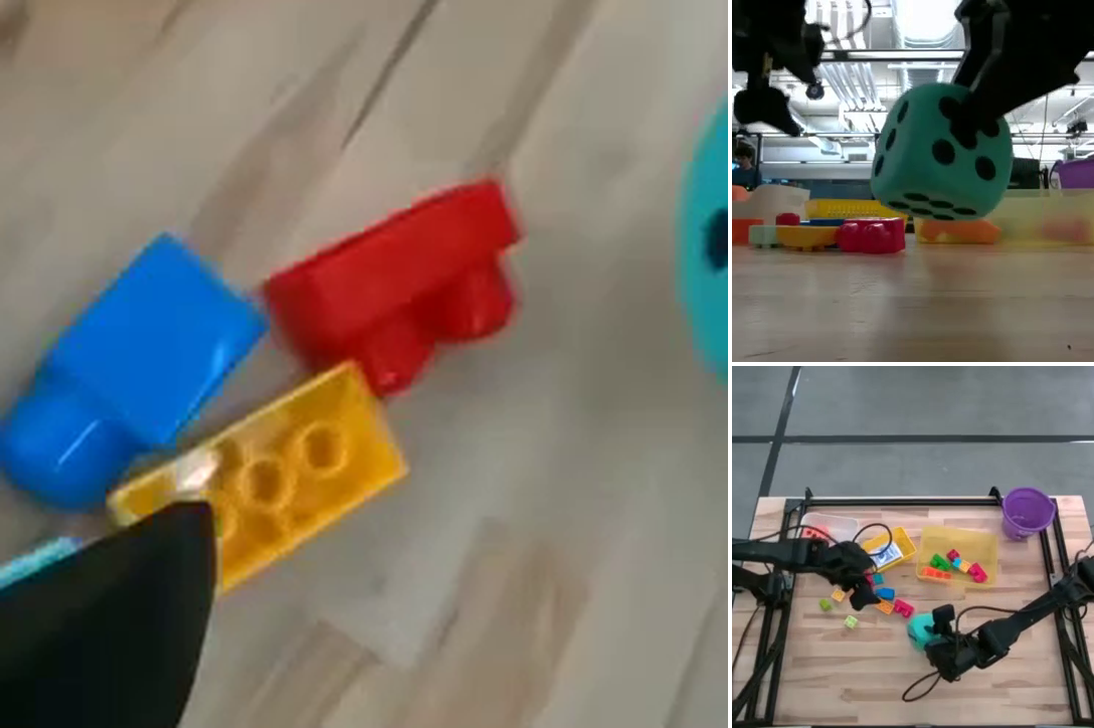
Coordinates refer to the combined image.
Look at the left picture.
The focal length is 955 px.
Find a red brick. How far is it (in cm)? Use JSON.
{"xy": [404, 288], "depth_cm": 23.8}
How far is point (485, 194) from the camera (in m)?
0.254
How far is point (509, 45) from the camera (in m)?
0.298
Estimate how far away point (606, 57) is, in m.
0.315
